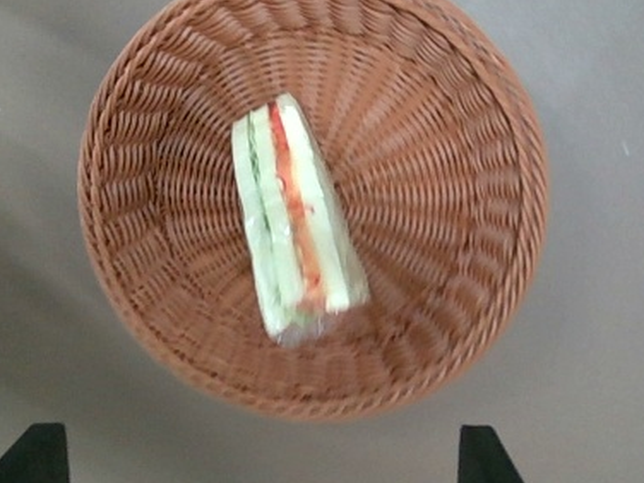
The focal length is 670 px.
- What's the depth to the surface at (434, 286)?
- ~18.3 inches.
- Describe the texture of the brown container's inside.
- Woven, wicker-like ribs
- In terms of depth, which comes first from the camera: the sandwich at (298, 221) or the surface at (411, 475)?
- The sandwich at (298, 221).
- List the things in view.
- A wrapped sandwich in a round woven basket on a grey surface, with two dark gripper tips at the bottom edge.
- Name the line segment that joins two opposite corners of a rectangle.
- It is called a diagonal.
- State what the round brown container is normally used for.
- Holding or serving items
